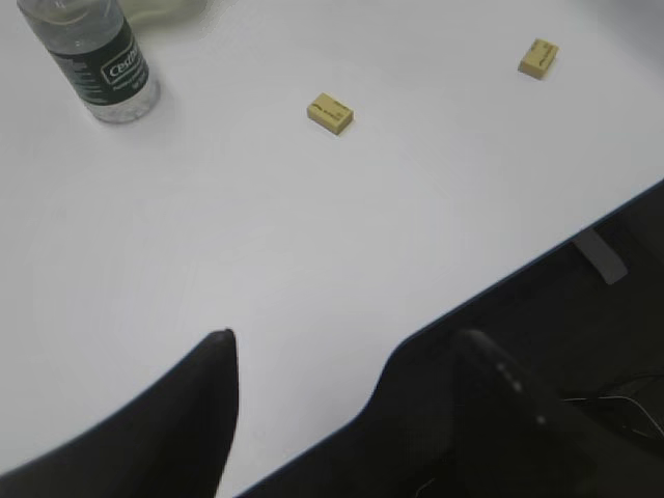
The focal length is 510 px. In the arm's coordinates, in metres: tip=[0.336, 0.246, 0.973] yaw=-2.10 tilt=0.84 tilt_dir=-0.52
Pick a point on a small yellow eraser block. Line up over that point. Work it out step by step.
Small yellow eraser block: pixel (326, 111)
Going straight down, the gripper lands at: (339, 480)
Offset right in the picture: about -0.013 m
Offset up in the picture: about 0.244 m
Picture right, in the arm's axes = (cos(yaw), sin(yaw)) = (cos(-2.10), sin(-2.10)) = (-0.505, -0.863)
Picture up, in the arm's axes = (-sin(yaw), cos(yaw)) = (0.863, -0.505)
Move = offset right * picture right + offset up * picture up = -0.013 * (-0.505, -0.863) + 0.244 * (0.863, -0.505) = (0.217, -0.112) m
New position = tip + move = (0.336, 0.246) + (0.217, -0.112) = (0.553, 0.134) m
Length of the move = sqrt(0.217^2 + (-0.112)^2) = 0.244 m
Lined up before the move (within 0.02 m)? 0.244 >= 0.02, so no
